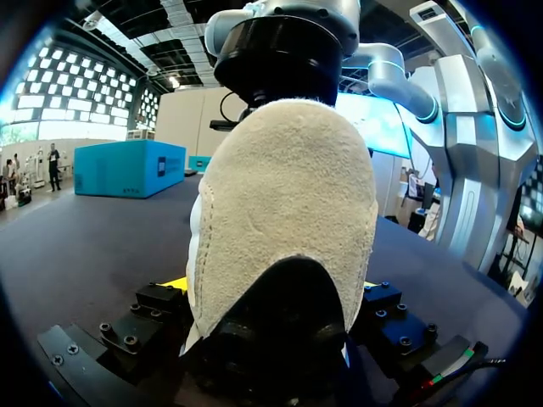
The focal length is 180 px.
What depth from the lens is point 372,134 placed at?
1.58 metres

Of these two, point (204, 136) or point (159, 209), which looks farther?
point (204, 136)

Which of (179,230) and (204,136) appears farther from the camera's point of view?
(204,136)

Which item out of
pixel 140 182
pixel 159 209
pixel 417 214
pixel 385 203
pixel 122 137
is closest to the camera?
pixel 159 209

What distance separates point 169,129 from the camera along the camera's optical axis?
216.5cm

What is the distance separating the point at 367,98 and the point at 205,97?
2079 mm

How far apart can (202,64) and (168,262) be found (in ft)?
16.80

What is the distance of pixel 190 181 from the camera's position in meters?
0.68

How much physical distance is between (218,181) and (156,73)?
612.6 cm

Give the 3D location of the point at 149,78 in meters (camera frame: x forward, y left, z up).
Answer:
(3.546, 3.768, 4.057)

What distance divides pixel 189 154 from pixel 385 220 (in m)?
2.44

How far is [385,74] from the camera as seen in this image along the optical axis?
30.8cm

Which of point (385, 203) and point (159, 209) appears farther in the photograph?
point (385, 203)

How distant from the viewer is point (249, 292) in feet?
0.16

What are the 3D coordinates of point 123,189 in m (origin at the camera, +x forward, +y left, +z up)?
(0.332, 0.361, 0.045)

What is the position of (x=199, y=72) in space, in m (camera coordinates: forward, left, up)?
(3.538, 1.884, 3.638)

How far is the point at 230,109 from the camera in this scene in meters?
2.09

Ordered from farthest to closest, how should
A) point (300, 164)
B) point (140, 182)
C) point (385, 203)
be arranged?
1. point (385, 203)
2. point (140, 182)
3. point (300, 164)

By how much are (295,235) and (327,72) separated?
0.08 metres

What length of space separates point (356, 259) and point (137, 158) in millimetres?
449

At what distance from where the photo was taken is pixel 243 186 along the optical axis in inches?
2.10

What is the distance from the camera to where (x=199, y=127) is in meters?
2.16

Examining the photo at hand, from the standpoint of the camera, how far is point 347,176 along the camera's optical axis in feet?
0.17
